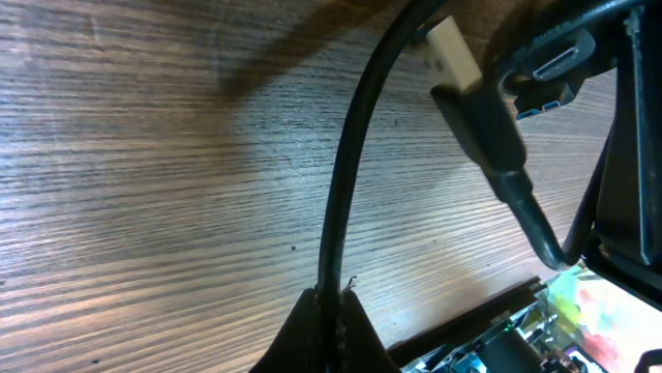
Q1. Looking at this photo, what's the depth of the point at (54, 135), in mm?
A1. 62 mm

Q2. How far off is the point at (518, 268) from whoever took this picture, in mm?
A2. 394 mm

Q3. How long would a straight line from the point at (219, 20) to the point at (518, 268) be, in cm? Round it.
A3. 43 cm

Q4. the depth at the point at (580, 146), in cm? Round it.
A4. 21 cm

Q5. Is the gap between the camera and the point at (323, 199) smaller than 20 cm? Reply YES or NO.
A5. YES

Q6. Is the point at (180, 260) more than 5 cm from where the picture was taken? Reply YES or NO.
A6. YES

